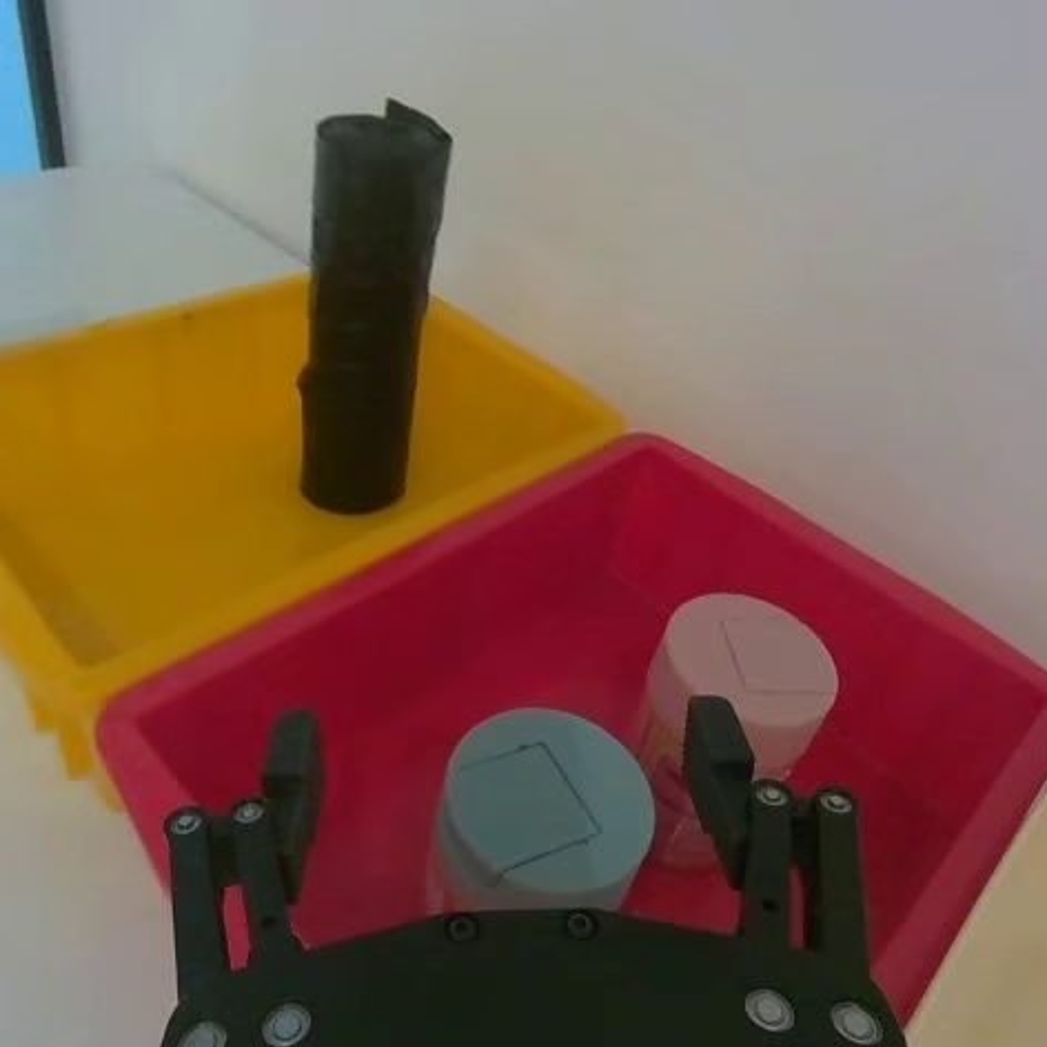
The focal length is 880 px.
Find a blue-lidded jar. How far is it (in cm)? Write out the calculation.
Pixel: (540, 810)
Edge pixels: (440, 808), (655, 808)
Size in the image = 655 - 440 = 215 px
True size ≈ 4.4 cm
Depth = focal length * true size / size in the image = 880 * 4.4 / 215 = 18.0 cm
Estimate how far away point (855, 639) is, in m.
0.28
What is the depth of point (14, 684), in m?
0.29
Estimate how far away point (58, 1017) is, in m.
0.22
